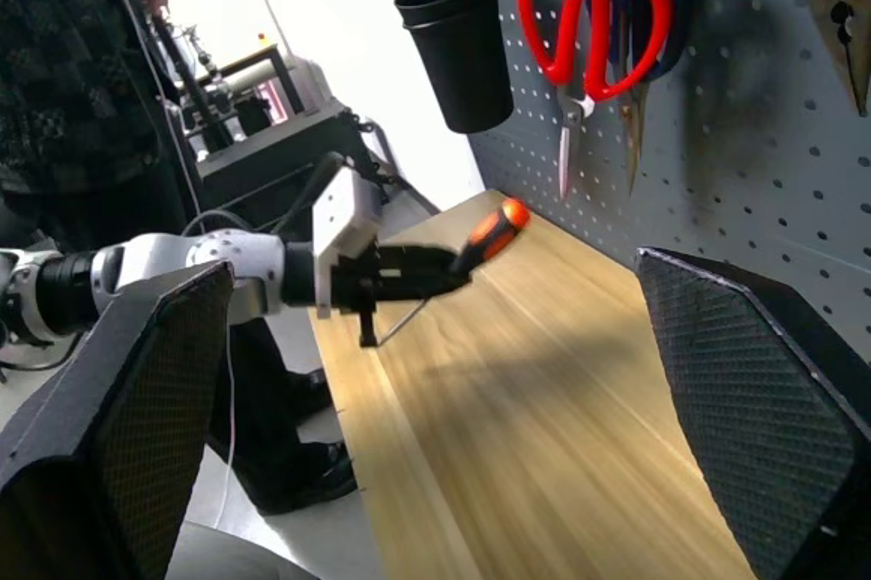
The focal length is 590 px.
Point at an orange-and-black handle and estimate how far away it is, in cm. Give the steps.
Position in the image: (499, 230)
Edges: (455, 272), (523, 204)
Apparent size = √((523 − 455)² + (272 − 204)²) = 96 px
True size ≈ 7.4 cm
Distance = focal length × true size / apparent size = 590 × 7.4 / 96 = 45.5 cm
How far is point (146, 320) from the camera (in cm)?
7.1
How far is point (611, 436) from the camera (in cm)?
38.6
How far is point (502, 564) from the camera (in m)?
0.340
